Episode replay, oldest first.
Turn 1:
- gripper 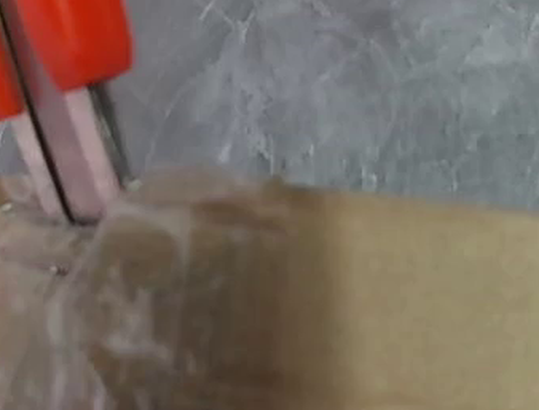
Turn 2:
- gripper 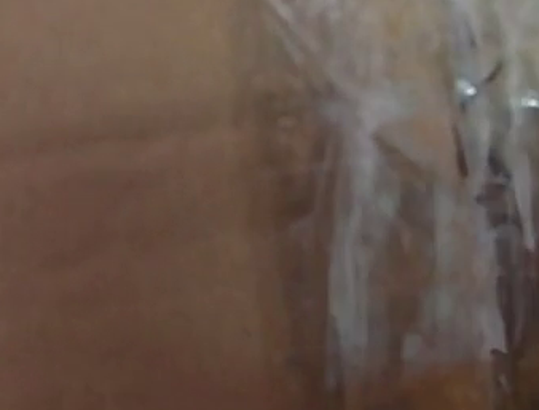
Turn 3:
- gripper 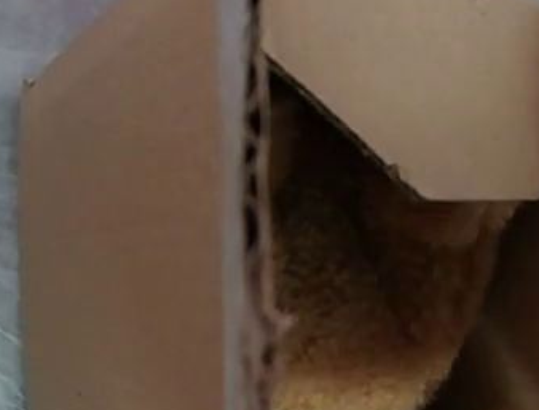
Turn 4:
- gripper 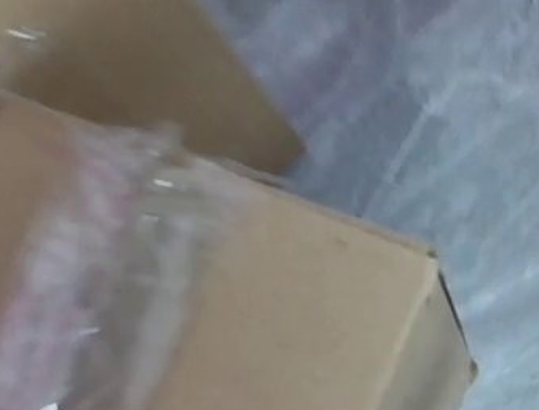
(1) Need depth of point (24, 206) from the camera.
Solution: 162 millimeters.
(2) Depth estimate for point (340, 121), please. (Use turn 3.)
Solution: 136 millimeters from the camera.
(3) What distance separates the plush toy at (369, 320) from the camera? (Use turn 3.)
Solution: Looks like 194 millimeters.
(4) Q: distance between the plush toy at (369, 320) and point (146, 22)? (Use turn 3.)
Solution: Approximately 104 millimeters.
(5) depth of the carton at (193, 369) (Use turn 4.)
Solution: I'd estimate 135 millimeters.
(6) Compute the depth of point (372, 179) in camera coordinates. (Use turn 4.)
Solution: Point (372, 179) sits about 312 millimeters away.
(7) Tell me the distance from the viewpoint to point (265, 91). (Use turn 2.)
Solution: Its depth is about 83 millimeters.
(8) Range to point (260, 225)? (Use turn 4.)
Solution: Looks like 140 millimeters.
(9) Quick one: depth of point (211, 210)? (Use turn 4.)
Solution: 144 millimeters.
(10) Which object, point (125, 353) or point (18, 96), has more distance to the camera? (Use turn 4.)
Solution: That would be point (18, 96).
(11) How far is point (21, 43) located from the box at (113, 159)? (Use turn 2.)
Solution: 20 millimeters
